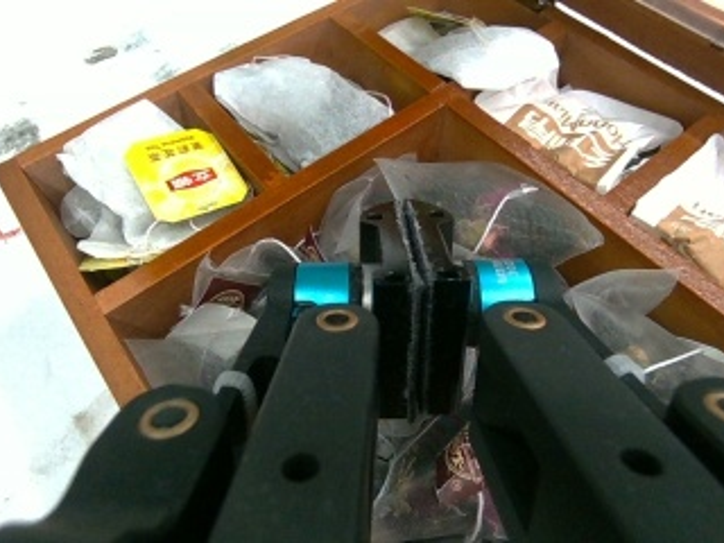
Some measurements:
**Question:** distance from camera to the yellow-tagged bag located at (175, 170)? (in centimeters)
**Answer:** That's 14.6 cm.

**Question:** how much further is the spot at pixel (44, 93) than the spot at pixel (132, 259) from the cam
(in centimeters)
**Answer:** Looks like 11.0 cm.

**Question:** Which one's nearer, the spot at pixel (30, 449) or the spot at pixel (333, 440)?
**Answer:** The spot at pixel (333, 440) is the nearer one.

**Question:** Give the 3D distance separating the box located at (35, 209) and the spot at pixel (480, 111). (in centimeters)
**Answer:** Around 13.7 cm.

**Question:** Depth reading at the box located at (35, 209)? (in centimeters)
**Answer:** 14.1 cm or so.

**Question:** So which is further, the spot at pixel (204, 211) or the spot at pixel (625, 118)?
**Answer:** The farther one is the spot at pixel (625, 118).

